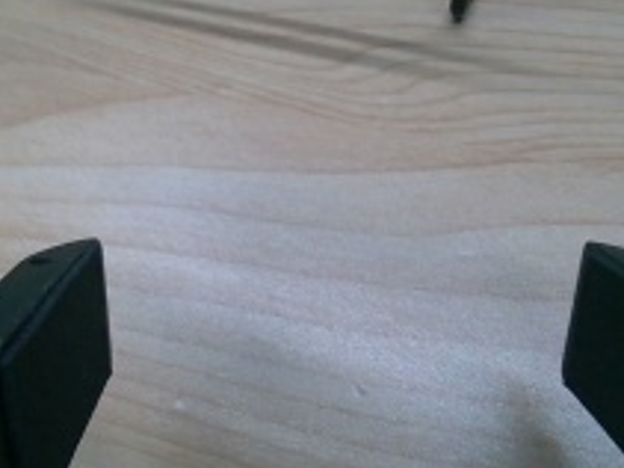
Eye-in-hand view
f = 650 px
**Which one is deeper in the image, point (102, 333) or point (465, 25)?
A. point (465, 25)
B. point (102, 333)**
A.

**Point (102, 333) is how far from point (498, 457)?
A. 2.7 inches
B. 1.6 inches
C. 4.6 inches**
A.

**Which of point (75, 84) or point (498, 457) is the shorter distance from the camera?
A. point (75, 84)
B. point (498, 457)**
B.

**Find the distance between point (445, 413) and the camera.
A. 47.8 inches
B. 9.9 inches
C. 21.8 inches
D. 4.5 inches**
D.

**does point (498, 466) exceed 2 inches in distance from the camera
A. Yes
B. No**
A.

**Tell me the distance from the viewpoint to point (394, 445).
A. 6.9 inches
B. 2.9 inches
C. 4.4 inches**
C.

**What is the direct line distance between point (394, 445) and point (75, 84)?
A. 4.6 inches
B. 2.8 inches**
A.

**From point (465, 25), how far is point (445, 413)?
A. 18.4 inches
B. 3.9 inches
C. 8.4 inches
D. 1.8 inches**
B.

